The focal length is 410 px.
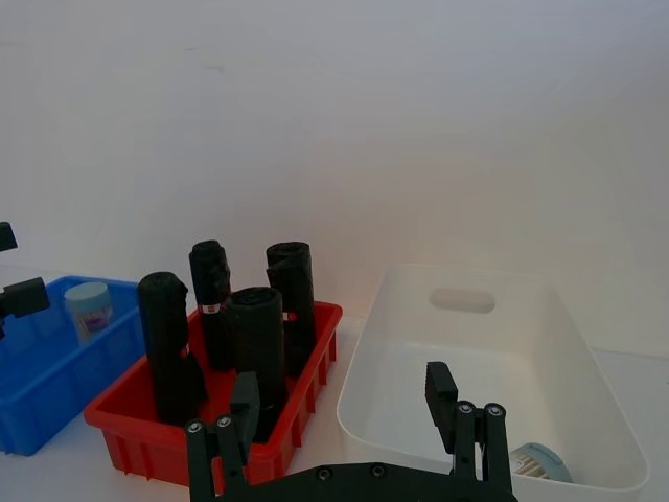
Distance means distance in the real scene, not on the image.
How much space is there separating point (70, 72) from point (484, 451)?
0.726 m

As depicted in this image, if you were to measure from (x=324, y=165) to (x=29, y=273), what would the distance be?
61.9cm

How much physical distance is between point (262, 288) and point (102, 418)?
6.71 inches

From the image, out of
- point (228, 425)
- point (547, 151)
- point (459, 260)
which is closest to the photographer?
point (228, 425)

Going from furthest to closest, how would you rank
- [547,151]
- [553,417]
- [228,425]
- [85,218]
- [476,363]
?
[85,218], [476,363], [547,151], [553,417], [228,425]

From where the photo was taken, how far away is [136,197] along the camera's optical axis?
658 mm

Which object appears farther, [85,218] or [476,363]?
[85,218]

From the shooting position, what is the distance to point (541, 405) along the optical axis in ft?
1.421

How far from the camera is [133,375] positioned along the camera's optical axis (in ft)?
1.301

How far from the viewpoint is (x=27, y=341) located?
540 mm

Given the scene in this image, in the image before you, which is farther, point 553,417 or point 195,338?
point 195,338

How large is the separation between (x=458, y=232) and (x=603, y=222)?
166 millimetres

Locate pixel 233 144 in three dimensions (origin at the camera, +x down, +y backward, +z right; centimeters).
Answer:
(-15.0, -58.0, -14.0)

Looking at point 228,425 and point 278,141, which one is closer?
point 228,425

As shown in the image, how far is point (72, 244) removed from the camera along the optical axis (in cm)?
73.5

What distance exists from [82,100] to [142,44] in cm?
14.3

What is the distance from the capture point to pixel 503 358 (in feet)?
1.672

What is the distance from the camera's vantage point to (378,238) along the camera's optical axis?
57.3 cm

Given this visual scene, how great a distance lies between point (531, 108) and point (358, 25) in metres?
0.222

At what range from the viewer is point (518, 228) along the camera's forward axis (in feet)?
1.686

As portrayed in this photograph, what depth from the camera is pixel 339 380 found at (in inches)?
19.32

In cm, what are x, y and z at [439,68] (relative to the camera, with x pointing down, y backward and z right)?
(-21.2, -47.4, 12.3)

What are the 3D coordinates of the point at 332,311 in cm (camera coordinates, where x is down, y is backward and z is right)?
(7.3, -50.7, 0.0)
